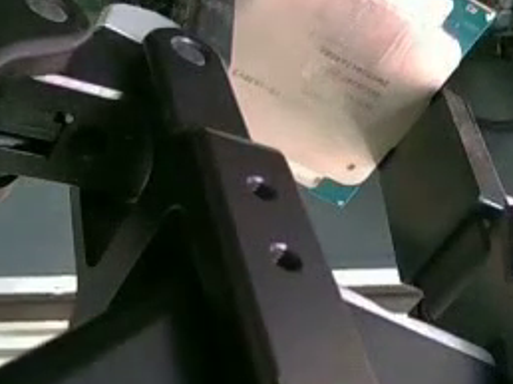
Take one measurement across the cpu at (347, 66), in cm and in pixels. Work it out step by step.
True span ~ 4.2 cm
Opposite edges: (235, 1), (421, 110)
Apparent span = sqrt((421 - 235)**2 + (110 - 1)**2) = 216 px
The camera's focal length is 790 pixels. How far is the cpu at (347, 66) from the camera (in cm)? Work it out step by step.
Distance from the camera = focal length * true span / apparent span = 790 * 4.2 / 216 = 15.4 cm
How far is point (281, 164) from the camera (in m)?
0.094
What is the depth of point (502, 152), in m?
0.310
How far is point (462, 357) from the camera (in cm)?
9.0
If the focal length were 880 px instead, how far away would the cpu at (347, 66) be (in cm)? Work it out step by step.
Distance from the camera = focal length * true span / apparent span = 880 * 4.2 / 216 = 17.1 cm
